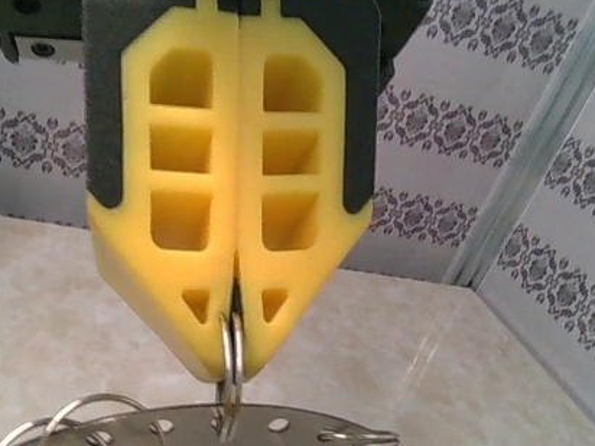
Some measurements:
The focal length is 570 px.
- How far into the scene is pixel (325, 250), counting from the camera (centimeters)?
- 10.5 centimeters.
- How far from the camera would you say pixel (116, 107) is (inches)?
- 3.7 inches.
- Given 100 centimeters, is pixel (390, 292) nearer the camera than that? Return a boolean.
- True
